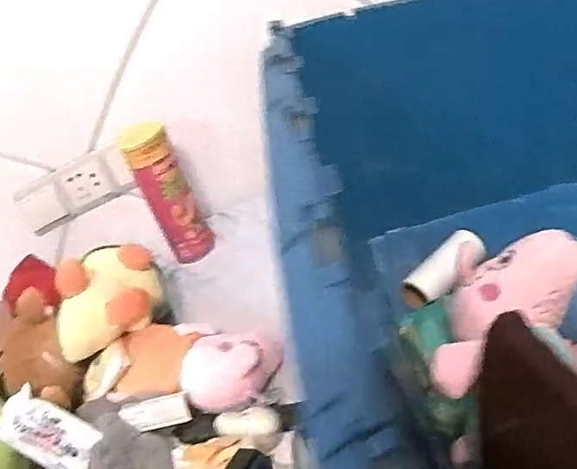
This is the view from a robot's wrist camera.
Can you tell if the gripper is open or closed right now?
No, the gripper's jaws can't be seen clearly enough to tell whether it is open or closed.
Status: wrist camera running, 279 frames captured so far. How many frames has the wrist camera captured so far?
279 frames
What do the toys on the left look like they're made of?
Soft plush fabric
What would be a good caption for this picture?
Plush toys and a red canister with a yellow lid lie beside a blue bin holding a pink plush toy.
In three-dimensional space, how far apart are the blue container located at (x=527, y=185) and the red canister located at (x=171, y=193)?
I get 0.480 metres.
